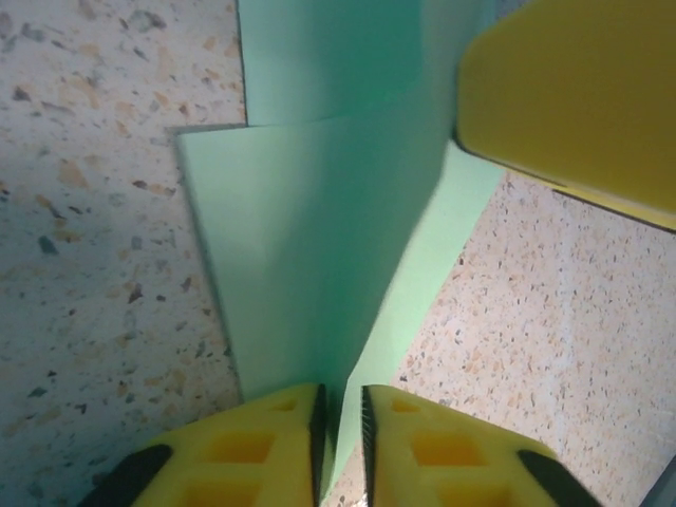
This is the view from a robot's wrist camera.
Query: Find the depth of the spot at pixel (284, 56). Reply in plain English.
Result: Roughly 87 mm.
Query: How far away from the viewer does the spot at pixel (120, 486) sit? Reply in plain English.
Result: 53 mm from the camera.
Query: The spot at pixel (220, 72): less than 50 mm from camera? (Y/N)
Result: N
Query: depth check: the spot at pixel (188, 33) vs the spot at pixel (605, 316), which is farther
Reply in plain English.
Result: The spot at pixel (605, 316), I'd say.
